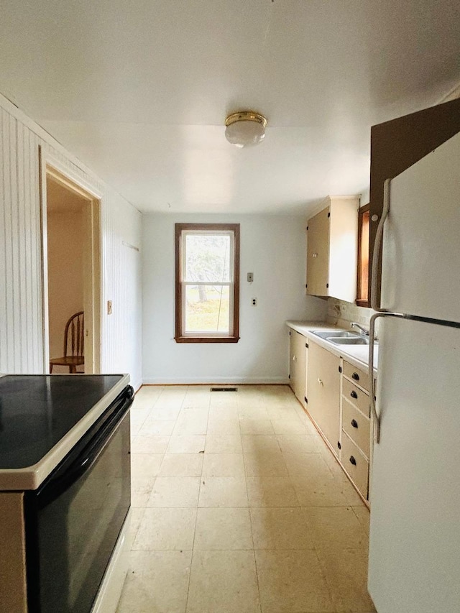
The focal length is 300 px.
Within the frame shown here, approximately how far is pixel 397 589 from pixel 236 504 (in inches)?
40.5

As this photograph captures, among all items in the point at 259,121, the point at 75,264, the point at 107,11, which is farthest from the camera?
the point at 75,264

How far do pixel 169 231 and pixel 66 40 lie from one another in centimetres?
300

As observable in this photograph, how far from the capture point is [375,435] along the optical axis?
125cm

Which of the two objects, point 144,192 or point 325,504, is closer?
point 325,504

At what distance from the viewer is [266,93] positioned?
4.40 feet

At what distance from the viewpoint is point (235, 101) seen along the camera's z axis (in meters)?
1.42

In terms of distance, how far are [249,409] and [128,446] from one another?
2145 mm

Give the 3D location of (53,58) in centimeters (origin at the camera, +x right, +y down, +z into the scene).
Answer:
(-68, -95, 116)

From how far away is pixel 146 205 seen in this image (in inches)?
141

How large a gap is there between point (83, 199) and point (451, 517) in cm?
290

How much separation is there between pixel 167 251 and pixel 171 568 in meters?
3.33

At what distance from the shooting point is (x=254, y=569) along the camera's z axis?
147 cm

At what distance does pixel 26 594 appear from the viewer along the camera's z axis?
664mm

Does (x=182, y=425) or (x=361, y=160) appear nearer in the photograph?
(x=361, y=160)

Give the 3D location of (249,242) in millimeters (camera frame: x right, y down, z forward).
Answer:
(259, -868, 4102)

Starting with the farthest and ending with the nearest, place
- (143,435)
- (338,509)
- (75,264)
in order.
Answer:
(75,264) → (143,435) → (338,509)

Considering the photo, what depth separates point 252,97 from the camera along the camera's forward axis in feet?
4.51

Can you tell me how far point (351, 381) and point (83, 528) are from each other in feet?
5.85

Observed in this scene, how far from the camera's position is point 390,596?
1.11m

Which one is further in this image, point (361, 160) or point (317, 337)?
point (317, 337)

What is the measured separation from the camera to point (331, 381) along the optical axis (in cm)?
253

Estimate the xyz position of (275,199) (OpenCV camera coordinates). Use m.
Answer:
(0.50, -1.17, 3.30)
